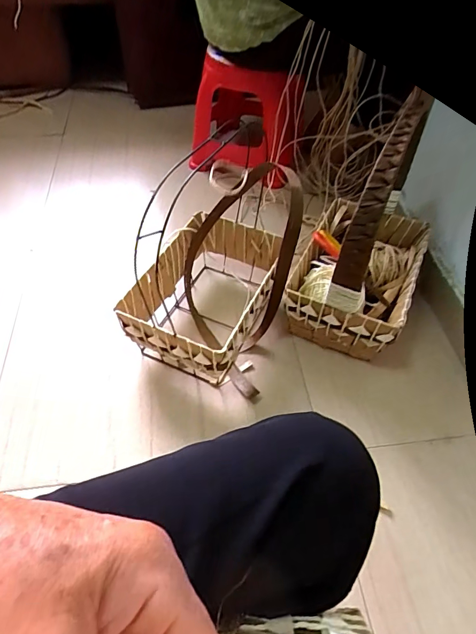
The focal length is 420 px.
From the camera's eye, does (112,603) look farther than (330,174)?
No

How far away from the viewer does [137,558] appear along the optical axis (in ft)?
0.455

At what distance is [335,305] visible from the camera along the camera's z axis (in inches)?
30.51

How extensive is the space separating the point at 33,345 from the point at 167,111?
120.6 centimetres

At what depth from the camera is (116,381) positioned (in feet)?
6.560

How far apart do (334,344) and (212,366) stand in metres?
0.280

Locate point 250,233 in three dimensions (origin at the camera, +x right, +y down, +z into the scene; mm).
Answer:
(27, -187, 935)

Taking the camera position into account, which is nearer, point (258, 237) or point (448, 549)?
point (448, 549)

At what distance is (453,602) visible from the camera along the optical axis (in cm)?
62.2

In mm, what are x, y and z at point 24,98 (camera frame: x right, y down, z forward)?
(-776, -798, 1525)

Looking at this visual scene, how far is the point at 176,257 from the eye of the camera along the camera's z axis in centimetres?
93.6

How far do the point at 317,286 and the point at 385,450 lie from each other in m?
0.335

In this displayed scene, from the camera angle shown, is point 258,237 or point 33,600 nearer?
point 33,600

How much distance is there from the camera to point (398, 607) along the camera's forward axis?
0.615 m

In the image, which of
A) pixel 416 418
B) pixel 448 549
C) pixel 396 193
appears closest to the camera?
pixel 448 549

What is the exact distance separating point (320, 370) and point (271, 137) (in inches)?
28.35

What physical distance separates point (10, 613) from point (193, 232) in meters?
0.861

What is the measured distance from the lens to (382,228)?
3.296 ft

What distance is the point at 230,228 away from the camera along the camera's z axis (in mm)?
953

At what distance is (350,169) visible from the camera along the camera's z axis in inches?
47.00

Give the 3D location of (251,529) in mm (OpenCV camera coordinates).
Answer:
(10, 149, 293)

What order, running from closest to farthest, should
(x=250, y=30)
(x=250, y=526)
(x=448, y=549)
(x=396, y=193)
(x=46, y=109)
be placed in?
(x=250, y=526) < (x=448, y=549) < (x=396, y=193) < (x=250, y=30) < (x=46, y=109)
